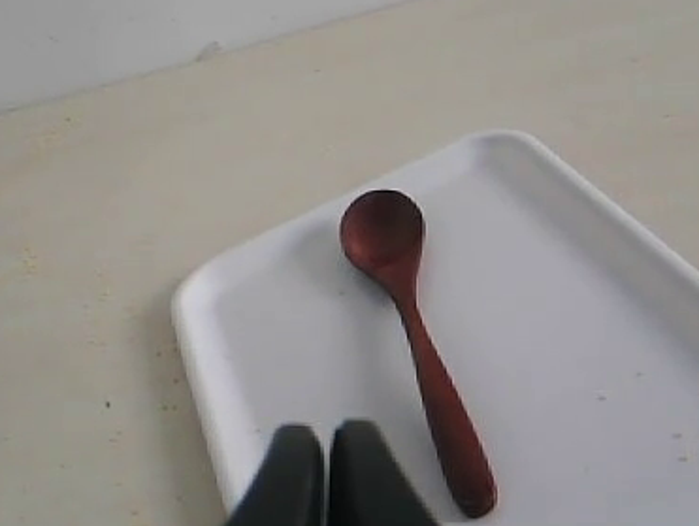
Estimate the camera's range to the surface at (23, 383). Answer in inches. 18.2 in.
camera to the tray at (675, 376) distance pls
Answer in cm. 34.1 cm.
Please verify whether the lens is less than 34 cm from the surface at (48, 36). No.
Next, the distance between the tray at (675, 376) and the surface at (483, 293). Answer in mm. 93 mm.
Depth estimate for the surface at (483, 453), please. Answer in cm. 33.2 cm.
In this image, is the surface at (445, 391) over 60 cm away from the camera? No.
